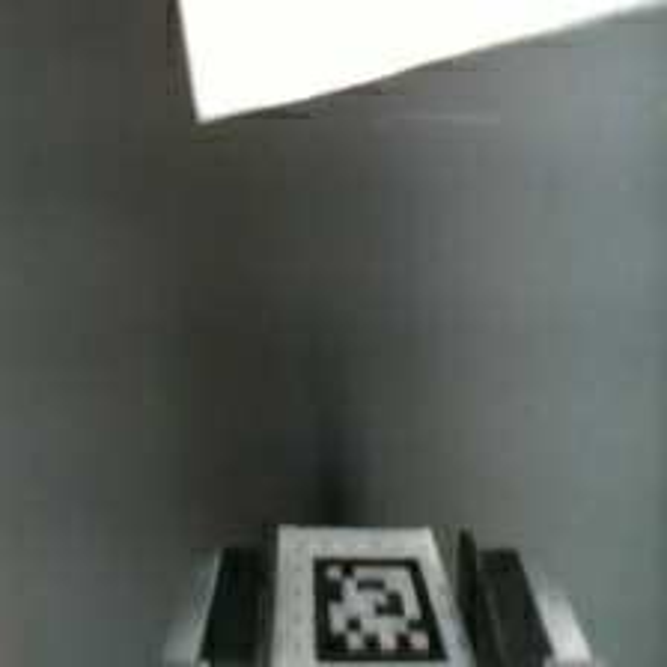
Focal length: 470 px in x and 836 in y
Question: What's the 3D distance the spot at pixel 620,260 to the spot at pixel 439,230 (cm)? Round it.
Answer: It's about 4 cm.

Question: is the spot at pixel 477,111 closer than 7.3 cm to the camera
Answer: No

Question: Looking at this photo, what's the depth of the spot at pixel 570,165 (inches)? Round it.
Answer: Around 4 in.

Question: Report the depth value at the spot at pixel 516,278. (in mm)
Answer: It's 104 mm away.

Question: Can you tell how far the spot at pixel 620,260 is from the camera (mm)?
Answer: 106 mm or so.

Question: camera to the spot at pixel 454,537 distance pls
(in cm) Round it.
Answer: 11 cm, roughly.

